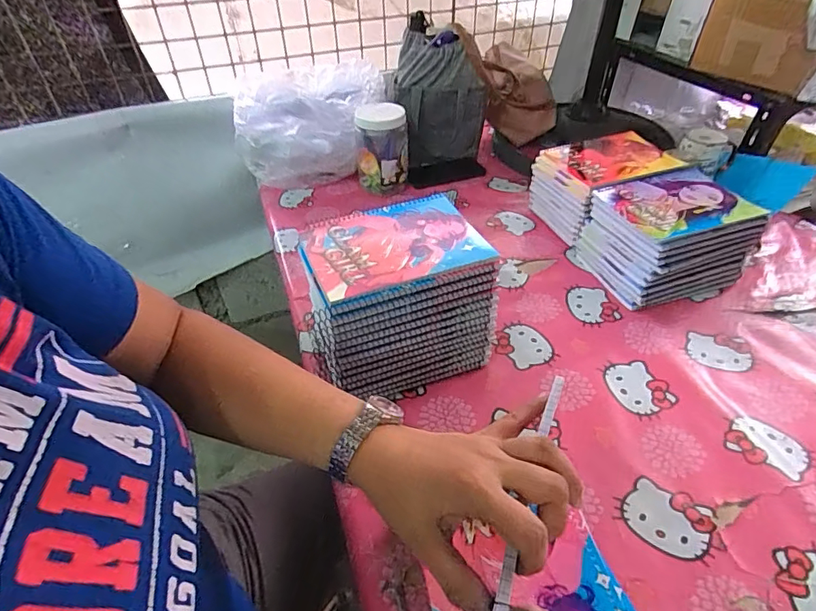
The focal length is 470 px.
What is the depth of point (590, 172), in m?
0.793
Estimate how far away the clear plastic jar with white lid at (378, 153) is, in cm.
94.1
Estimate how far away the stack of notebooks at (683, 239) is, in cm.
73.5
